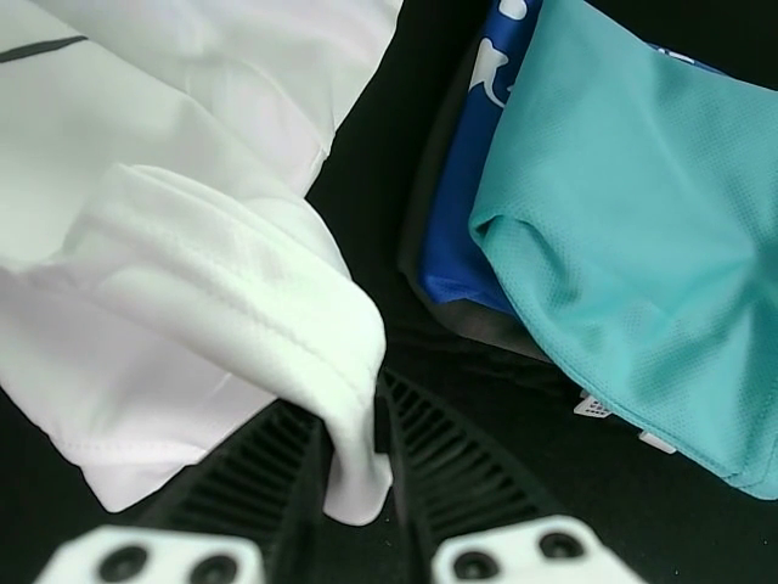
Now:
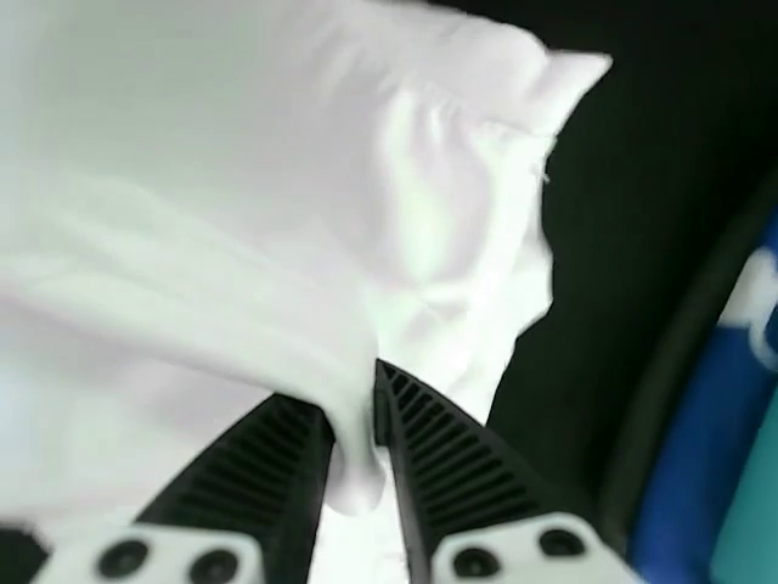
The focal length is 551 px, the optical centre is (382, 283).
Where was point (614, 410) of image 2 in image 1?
[390, 199]
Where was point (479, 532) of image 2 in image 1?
on the gripper
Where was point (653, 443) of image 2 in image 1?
[419, 210]
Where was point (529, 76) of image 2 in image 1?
out of view
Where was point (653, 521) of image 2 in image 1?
[421, 256]
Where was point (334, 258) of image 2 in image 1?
[136, 30]
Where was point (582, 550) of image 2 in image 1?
on the gripper
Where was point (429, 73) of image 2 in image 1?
out of view
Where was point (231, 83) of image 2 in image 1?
out of view
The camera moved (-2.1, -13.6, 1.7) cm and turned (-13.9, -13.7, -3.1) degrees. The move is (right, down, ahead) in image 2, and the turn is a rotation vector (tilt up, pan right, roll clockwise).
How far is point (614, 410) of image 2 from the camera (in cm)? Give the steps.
Same point in image 1: (390, 199)
Lens distortion: small
Corrected for the turn = (390, 199) rotated by (13.9, 13.7, 3.1) degrees = (540, 52)
Parallax in y = 52 - 410 = -358 px
Pixels from centre = 52 - 283 = -231 px
Depth = (focal length · move down - pixels from centre · move ahead) / parallax = (551 · (-13.6) - (-231) · 1.7) / (-358) = (-7493.6 - (-392.7)) / (-358) = -7100.9 / (-358) = 19.8 cm
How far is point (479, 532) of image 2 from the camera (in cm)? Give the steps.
Same point in image 1: it moves with the camera, so can't triangulate
Depth ≈ 7.9 cm
